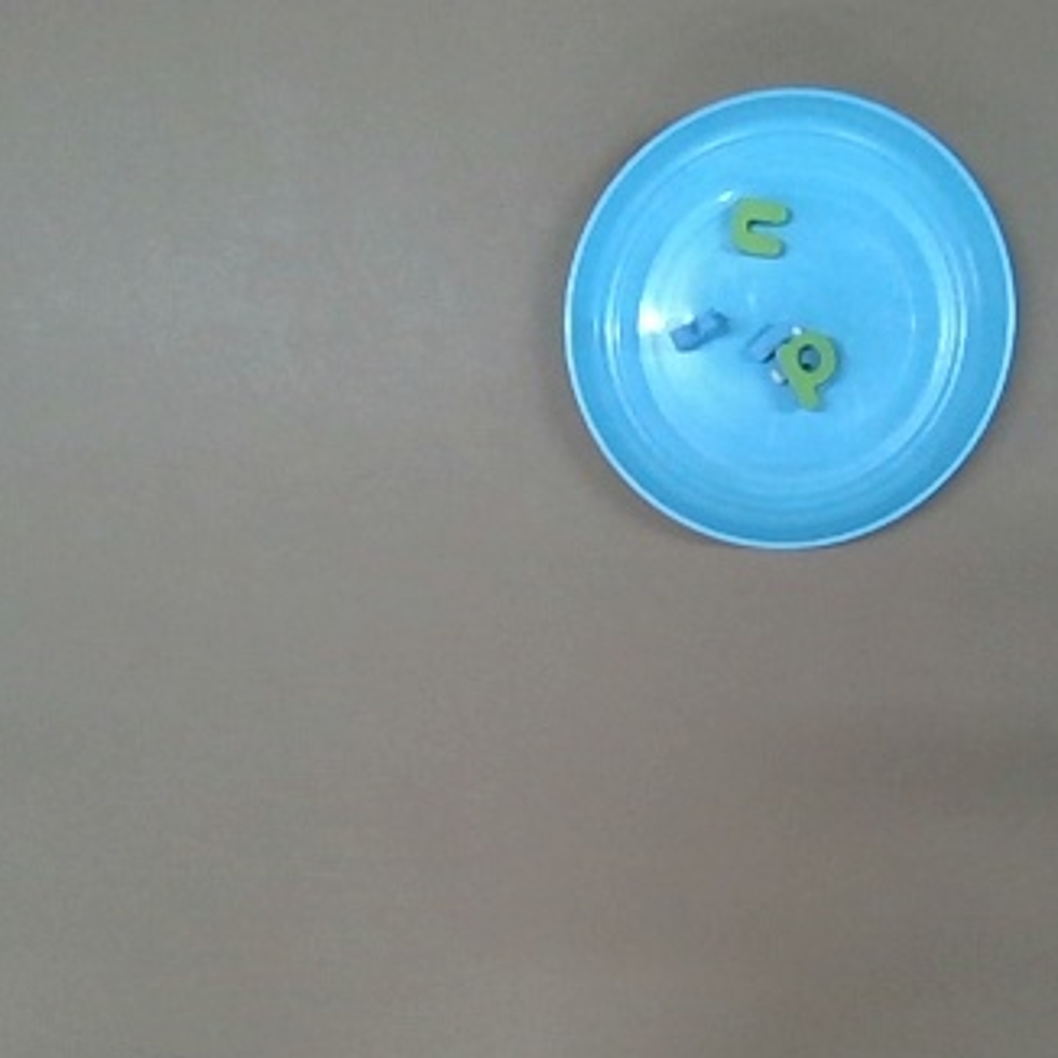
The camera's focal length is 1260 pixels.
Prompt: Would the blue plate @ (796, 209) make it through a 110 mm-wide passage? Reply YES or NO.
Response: NO

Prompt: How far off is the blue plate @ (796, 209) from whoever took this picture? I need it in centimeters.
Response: 56.7 cm from the camera.

